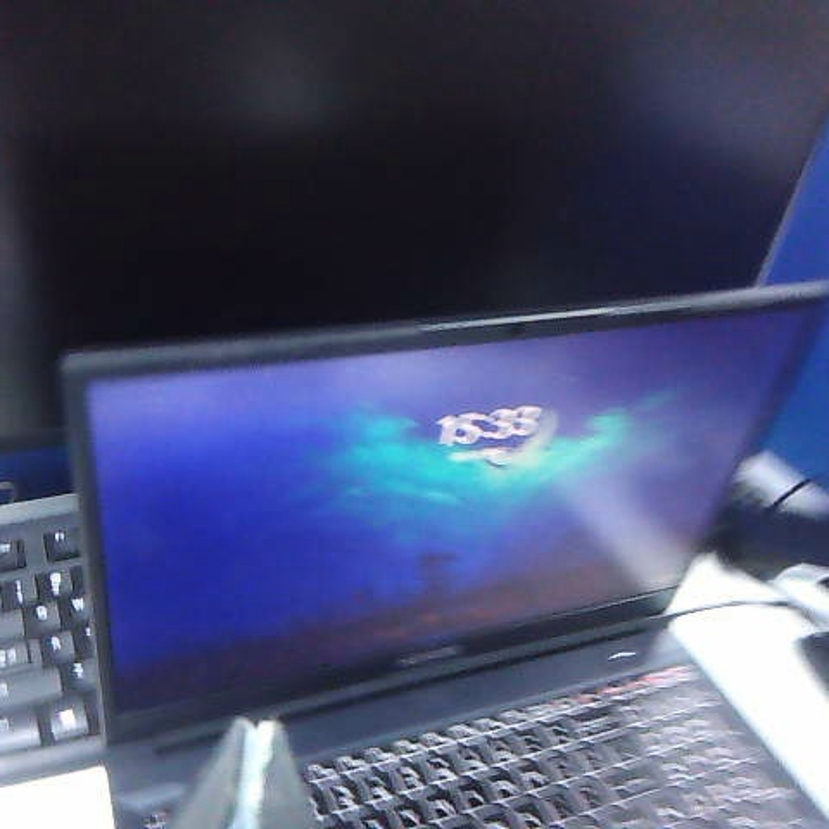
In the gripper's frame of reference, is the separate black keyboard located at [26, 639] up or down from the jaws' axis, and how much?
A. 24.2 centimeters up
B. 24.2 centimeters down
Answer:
B
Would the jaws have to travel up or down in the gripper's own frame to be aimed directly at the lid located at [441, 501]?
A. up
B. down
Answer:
B
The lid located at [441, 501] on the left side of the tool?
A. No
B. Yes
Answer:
A
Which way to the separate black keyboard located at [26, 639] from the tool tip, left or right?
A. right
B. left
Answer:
B
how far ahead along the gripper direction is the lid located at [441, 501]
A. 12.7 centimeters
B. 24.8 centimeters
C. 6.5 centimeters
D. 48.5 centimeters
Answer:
B
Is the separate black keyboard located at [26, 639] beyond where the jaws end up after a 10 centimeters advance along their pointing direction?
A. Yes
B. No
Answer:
A
